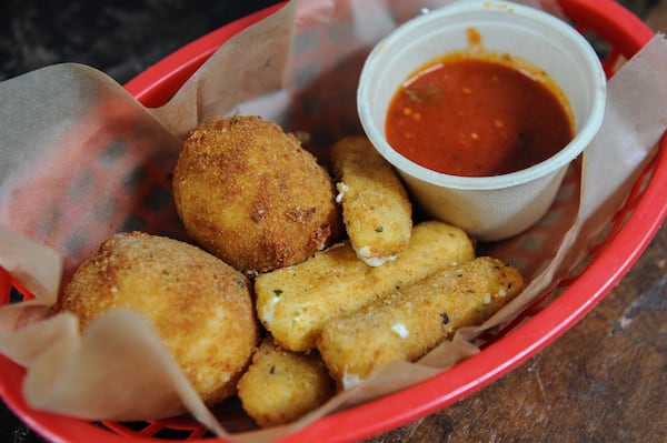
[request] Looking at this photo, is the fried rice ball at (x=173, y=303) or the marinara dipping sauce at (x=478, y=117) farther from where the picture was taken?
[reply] marinara dipping sauce
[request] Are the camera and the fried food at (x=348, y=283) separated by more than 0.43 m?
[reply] Nope
